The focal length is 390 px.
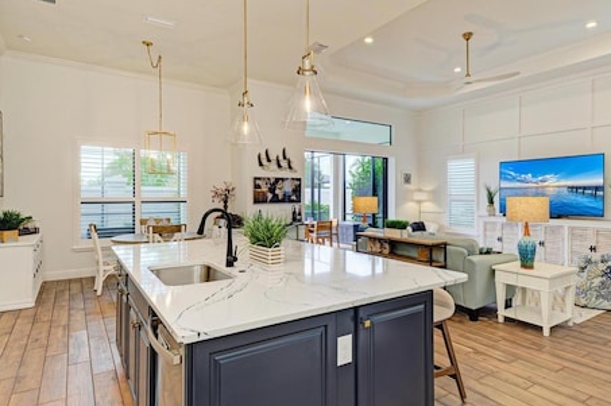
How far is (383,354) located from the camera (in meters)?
1.92

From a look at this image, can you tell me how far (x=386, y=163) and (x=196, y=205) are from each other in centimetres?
456

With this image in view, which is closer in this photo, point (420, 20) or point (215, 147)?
point (420, 20)

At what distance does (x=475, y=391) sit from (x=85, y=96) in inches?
271

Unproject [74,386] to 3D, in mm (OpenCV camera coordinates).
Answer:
(-1673, 1345, 3082)

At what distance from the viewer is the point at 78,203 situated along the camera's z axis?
660cm

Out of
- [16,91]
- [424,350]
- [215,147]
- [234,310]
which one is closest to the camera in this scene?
[234,310]

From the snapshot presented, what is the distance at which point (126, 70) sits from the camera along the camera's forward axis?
6.73 m

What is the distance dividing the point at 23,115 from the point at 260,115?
11.6 ft

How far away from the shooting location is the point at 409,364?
2.02 m

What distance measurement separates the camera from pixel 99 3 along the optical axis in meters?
4.42

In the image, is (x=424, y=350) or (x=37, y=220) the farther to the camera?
(x=37, y=220)

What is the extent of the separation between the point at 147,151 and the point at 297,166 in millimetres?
2652

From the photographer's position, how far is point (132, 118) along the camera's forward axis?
6.94 meters

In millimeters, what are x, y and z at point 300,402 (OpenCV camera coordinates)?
(-14, 847, 1680)

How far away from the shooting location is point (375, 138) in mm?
9081

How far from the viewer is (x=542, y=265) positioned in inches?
160

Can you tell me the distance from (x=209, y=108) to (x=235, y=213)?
6.84 ft

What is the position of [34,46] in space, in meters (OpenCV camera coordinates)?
(-3.78, -2.22, 5.82)

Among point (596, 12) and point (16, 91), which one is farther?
point (16, 91)

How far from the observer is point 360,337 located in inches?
72.5

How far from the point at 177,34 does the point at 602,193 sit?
272 inches

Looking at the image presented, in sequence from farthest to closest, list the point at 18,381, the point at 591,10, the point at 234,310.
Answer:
the point at 591,10 > the point at 18,381 > the point at 234,310
